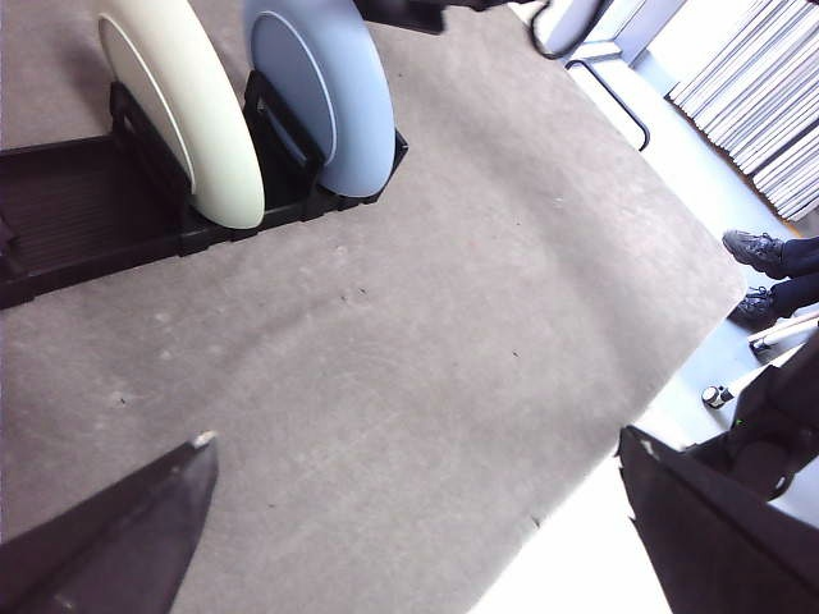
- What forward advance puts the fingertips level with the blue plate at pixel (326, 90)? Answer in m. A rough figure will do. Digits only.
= 0.34
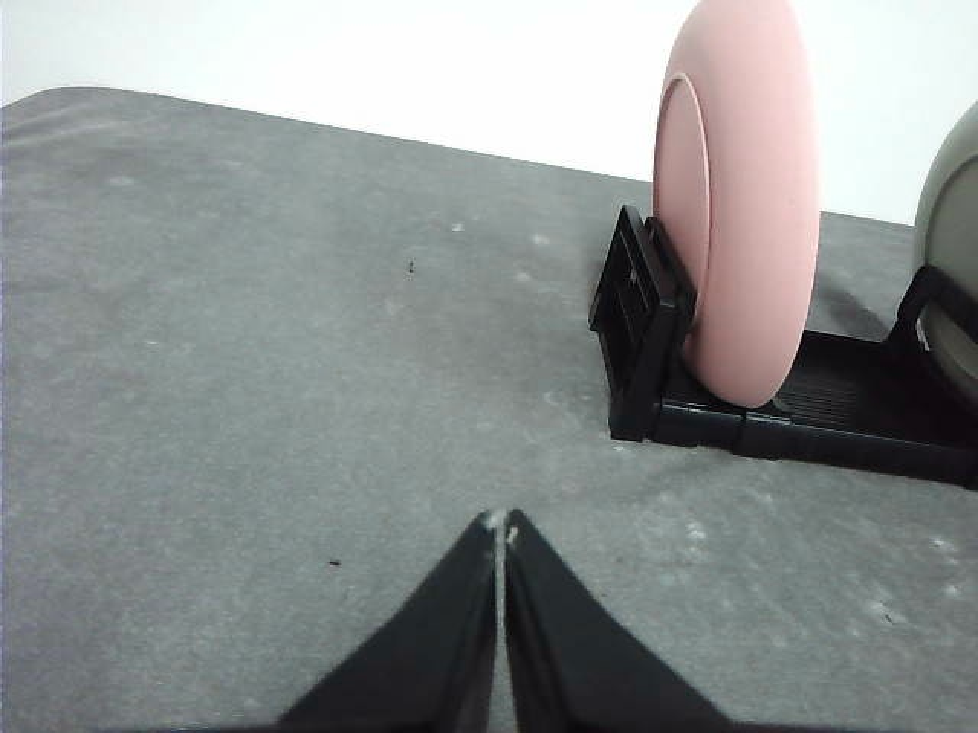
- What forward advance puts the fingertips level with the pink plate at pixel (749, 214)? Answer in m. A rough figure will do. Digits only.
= 0.16
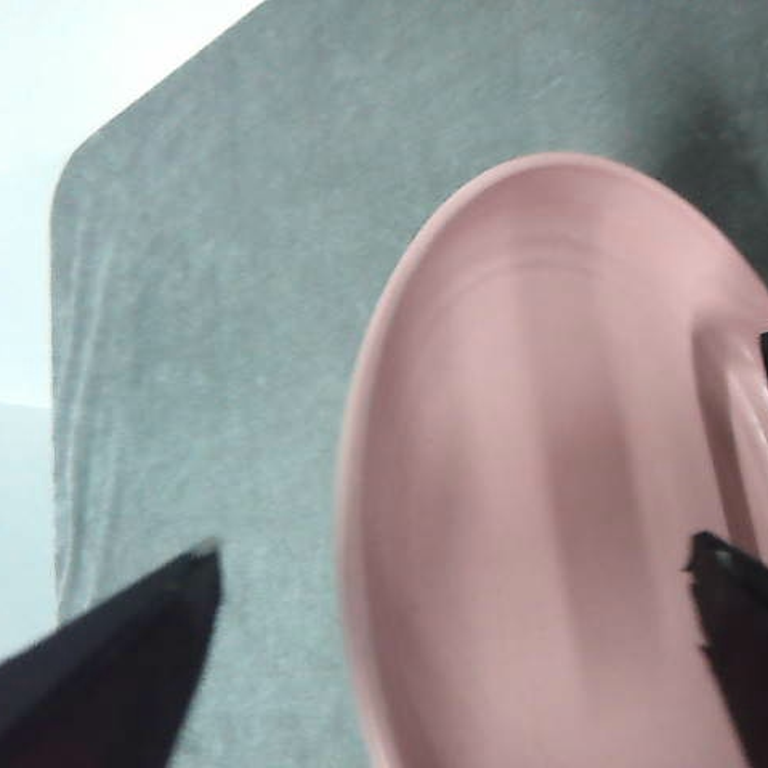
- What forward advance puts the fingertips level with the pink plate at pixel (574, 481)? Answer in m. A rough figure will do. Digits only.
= 0.07
